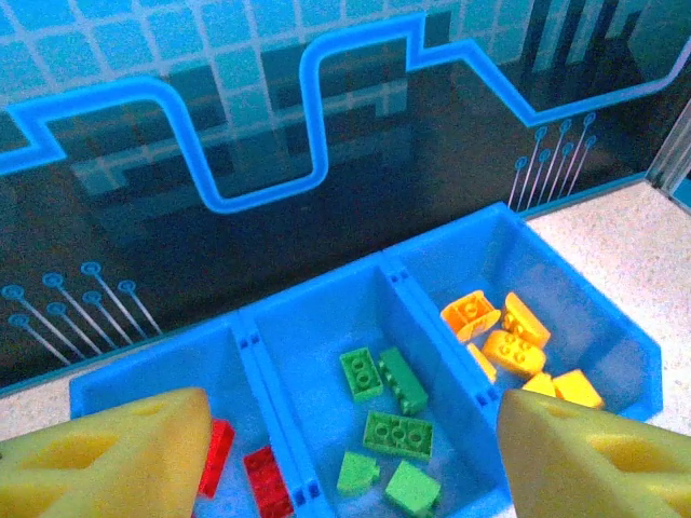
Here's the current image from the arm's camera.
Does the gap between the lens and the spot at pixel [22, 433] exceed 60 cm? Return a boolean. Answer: false
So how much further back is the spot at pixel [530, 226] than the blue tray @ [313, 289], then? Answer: 18.7 cm
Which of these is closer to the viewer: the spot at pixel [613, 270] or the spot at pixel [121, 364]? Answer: the spot at pixel [121, 364]
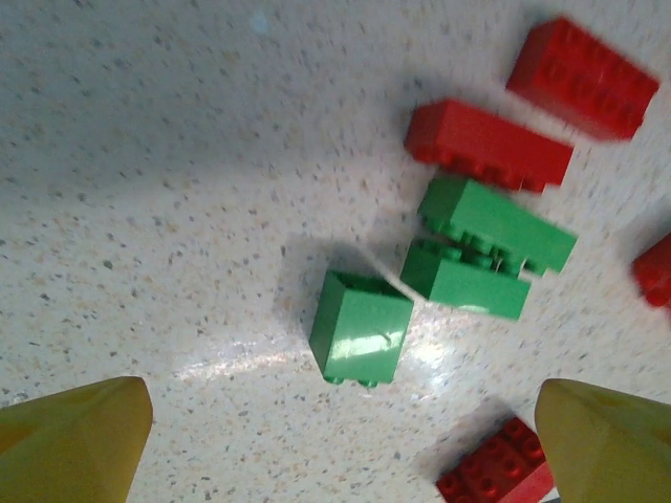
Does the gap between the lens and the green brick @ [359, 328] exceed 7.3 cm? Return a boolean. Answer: true
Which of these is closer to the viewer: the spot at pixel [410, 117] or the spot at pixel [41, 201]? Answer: the spot at pixel [41, 201]
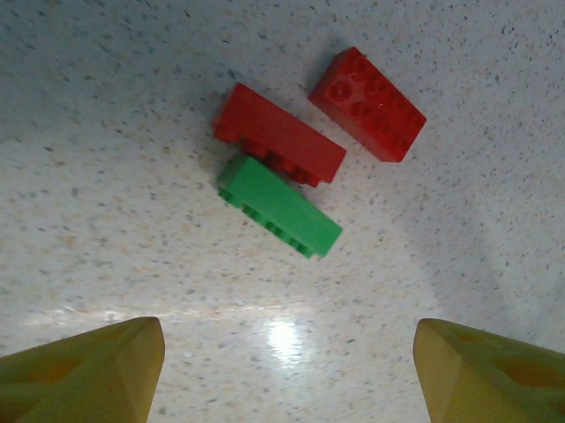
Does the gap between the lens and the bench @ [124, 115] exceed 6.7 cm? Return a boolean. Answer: true
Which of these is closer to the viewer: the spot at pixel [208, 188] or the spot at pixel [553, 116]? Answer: the spot at pixel [208, 188]
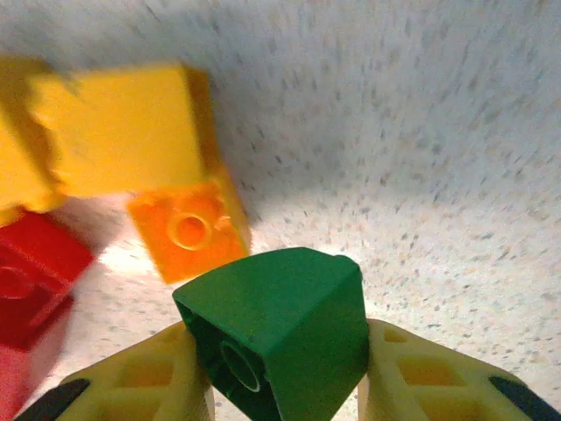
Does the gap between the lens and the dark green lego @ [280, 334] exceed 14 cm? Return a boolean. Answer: false
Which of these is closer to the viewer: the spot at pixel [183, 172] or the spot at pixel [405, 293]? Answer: the spot at pixel [183, 172]
